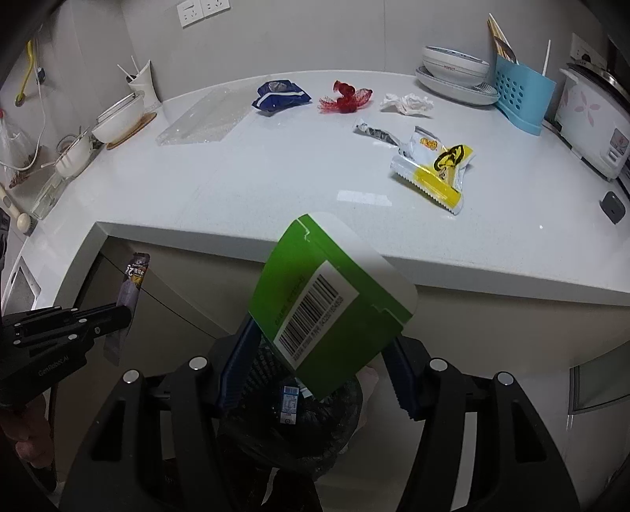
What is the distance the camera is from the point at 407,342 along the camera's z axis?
8.6cm

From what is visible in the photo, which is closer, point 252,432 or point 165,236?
point 165,236

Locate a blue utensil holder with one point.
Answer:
(520, 95)

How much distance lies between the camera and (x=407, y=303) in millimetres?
64

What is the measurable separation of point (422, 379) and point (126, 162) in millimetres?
549

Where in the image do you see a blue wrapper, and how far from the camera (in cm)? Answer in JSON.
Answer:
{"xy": [282, 97], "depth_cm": 32.2}

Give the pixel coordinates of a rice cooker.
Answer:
(591, 118)

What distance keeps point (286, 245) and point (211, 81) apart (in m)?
0.76

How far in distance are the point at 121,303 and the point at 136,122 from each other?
1.947 feet

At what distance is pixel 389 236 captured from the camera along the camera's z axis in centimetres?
18.2

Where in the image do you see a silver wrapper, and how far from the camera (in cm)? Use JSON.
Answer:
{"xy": [374, 132], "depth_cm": 25.7}

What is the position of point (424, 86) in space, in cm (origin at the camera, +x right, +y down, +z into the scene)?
(22.5, -37.2, 39.6)

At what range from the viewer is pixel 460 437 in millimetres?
40

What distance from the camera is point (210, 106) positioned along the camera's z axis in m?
0.40

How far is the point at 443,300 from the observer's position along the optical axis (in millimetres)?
248

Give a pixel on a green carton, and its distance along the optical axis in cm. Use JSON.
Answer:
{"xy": [327, 299], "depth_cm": 7.1}

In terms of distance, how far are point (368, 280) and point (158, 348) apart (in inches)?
20.87

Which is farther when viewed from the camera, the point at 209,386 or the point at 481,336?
the point at 481,336

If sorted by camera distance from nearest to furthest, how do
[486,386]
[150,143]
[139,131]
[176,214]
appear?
1. [486,386]
2. [176,214]
3. [150,143]
4. [139,131]

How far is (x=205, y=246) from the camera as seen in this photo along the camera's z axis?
21.9 centimetres

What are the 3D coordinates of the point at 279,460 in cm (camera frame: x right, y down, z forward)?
(-7.7, 37.8, 32.9)

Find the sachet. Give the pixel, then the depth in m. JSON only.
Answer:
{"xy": [132, 288], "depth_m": 0.164}

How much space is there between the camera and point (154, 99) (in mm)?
535
